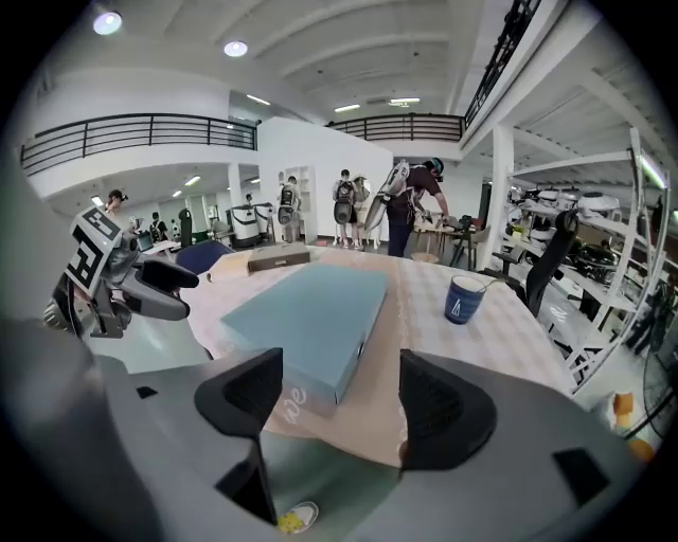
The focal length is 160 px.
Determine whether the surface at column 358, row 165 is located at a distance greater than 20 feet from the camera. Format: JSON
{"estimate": false}
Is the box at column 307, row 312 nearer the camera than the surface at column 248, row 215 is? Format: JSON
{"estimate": true}
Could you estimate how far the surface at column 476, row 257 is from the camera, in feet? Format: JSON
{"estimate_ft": 7.5}
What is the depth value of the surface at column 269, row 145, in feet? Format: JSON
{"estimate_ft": 11.9}
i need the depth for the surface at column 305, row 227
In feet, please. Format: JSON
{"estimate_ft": 12.2}
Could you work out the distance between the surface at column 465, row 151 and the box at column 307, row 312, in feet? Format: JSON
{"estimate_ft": 16.9}
